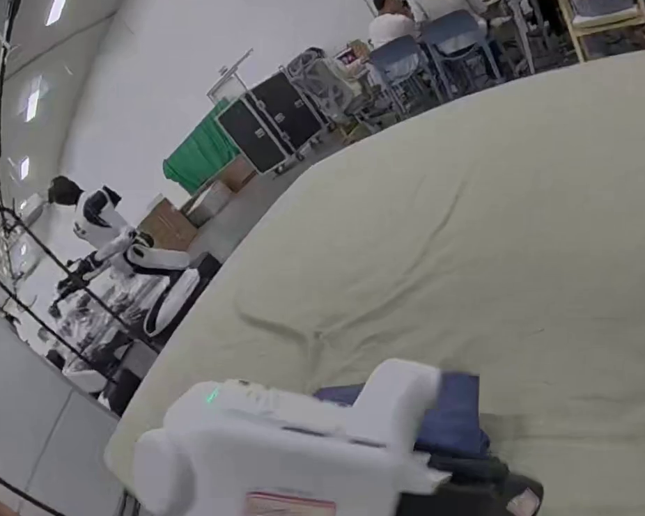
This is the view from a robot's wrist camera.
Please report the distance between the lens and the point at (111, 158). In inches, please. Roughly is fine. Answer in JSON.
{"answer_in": 371}

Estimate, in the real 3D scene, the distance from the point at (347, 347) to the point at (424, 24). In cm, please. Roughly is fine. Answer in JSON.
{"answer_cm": 299}

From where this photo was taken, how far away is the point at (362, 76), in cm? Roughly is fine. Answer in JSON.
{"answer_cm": 388}

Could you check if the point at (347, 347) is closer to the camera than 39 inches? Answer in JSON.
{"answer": true}

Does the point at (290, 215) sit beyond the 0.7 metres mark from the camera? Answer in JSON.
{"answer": true}

